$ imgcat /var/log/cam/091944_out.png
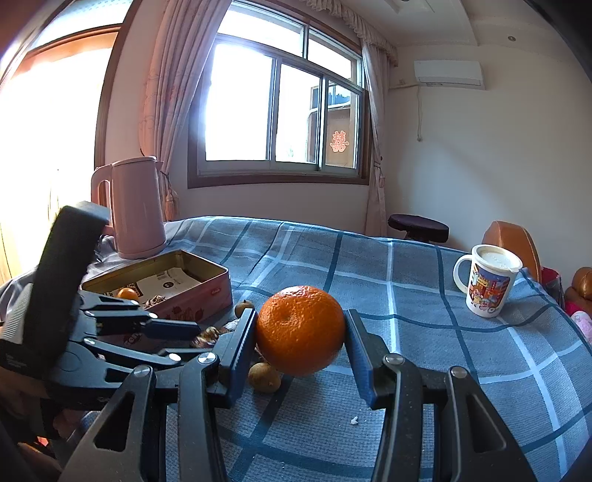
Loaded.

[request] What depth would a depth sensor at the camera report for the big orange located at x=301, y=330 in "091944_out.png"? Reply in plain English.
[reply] About 9.5 cm from the camera.
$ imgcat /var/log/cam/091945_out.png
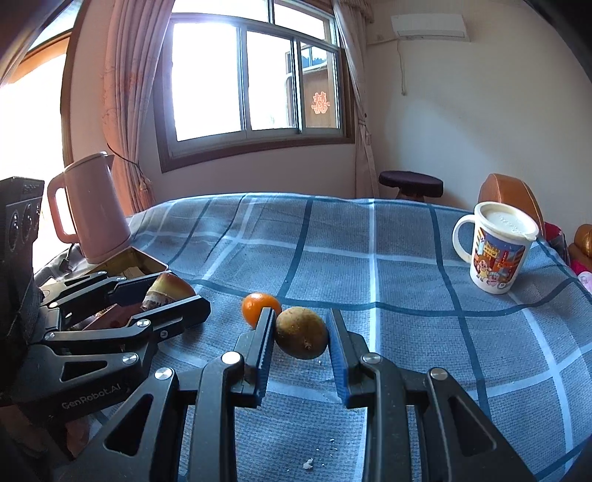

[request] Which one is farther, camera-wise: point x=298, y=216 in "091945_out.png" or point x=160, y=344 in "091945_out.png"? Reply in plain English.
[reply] Point x=298, y=216 in "091945_out.png" is farther.
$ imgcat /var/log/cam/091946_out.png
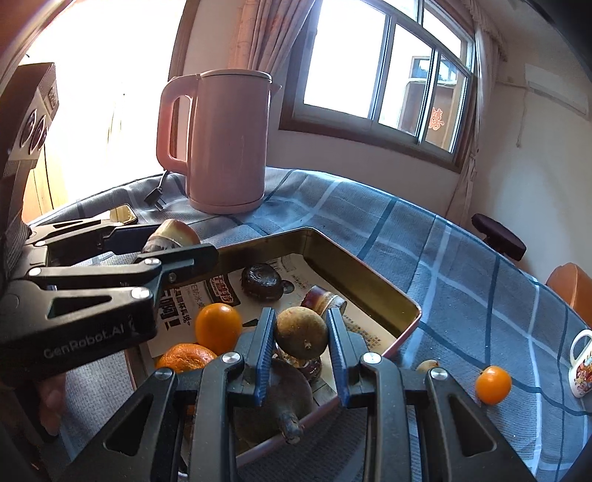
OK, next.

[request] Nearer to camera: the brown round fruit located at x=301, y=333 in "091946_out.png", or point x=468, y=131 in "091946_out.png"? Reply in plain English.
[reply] The brown round fruit located at x=301, y=333 in "091946_out.png" is closest.
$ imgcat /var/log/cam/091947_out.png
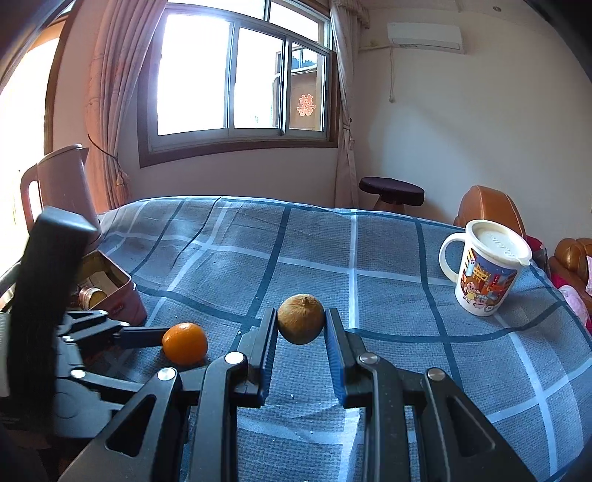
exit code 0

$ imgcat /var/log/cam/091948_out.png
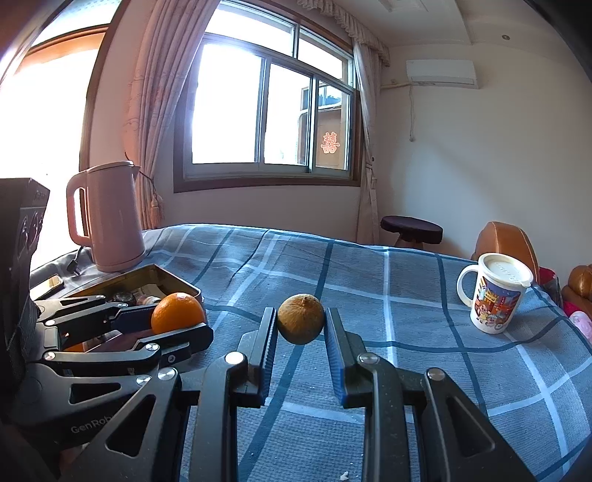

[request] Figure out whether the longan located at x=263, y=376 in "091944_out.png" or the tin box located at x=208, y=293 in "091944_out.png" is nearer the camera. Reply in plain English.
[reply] Going with the longan.
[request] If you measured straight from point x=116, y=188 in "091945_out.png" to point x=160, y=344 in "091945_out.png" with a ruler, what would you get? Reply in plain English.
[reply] roughly 104.2 cm
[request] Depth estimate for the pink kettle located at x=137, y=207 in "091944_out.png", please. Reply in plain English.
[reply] Looks like 40.5 cm.
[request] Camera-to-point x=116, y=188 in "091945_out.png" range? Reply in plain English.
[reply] About 79.7 cm from the camera.
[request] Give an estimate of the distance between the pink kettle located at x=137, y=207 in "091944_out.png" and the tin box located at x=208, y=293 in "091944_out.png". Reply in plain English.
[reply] Best guess: 32.4 cm.
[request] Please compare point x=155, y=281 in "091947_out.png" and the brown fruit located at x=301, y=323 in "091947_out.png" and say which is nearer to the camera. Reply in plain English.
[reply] The brown fruit located at x=301, y=323 in "091947_out.png".
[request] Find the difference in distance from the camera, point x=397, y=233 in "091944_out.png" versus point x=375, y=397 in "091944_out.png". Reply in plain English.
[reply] Just about 213.9 cm.
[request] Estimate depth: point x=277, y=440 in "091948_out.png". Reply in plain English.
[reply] It's about 12.8 cm away.
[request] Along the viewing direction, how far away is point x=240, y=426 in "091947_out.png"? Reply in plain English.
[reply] About 12.1 cm.
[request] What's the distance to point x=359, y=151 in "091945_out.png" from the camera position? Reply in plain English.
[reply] Somewhere near 207.5 cm.
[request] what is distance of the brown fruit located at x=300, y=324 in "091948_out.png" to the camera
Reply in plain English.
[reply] About 10.5 cm.
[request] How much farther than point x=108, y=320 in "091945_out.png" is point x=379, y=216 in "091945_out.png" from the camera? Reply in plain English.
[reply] It's 17.0 cm deeper.
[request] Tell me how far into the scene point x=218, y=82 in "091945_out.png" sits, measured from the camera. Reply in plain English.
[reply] Estimated at 106.7 cm.
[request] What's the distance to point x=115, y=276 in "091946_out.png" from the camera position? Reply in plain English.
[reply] Depth: 6.9 cm.
